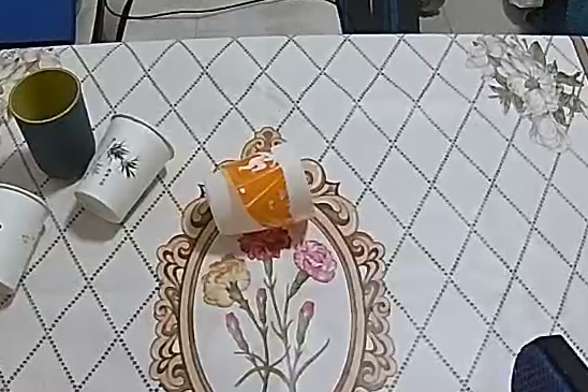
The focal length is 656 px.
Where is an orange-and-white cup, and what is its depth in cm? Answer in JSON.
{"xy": [259, 196], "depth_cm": 58.1}
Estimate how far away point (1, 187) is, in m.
0.585
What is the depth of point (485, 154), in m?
0.681
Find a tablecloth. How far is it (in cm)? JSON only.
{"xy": [478, 281], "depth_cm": 58.9}
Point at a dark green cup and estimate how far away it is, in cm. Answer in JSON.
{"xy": [51, 120], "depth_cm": 59.2}
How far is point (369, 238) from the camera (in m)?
0.625
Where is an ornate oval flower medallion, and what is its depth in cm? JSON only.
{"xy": [274, 344], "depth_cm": 56.2}
